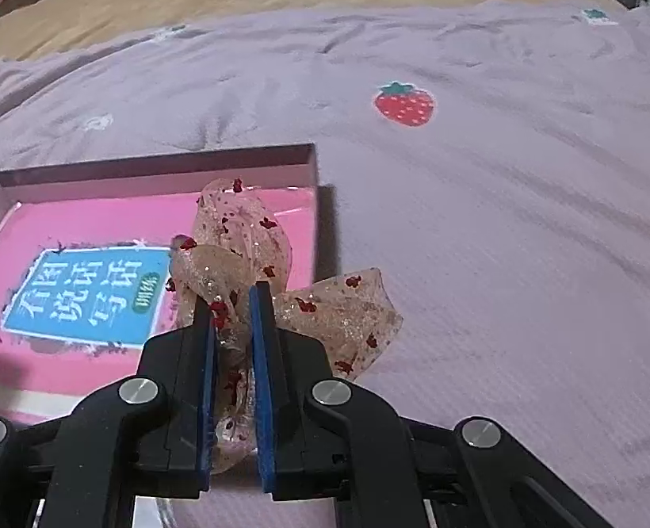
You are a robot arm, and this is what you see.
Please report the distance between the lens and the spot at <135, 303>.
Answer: about 30.1 cm
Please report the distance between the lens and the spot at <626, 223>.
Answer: about 29.8 cm
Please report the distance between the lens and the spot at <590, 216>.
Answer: about 30.7 cm
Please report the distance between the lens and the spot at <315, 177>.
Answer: about 33.1 cm
